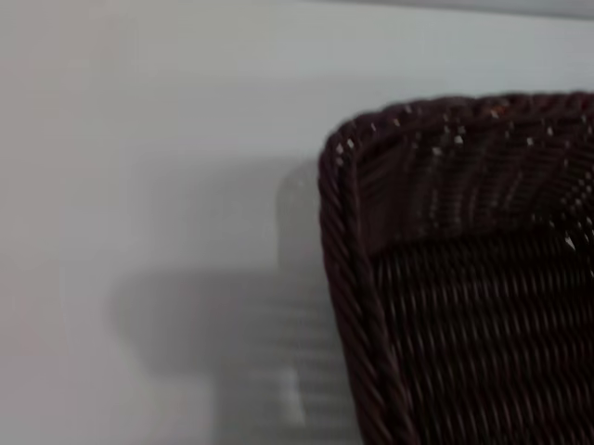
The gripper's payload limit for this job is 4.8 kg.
Q: Please tell me the depth of the white table seen at (138, 139) as seen from the camera. Measure in meters. Tell me briefly.
A: Maybe 0.363 m.
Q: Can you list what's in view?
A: I can see a dark brown woven basket on a white surface, with soft shadows beside it.
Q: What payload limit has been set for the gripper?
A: The gripper's payload limit is 4.8 kg.
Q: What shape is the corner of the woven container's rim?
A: The corner of the rim is rounded.
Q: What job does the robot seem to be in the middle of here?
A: It's hard to be sure, but it may be about to put something into the container or take something out.
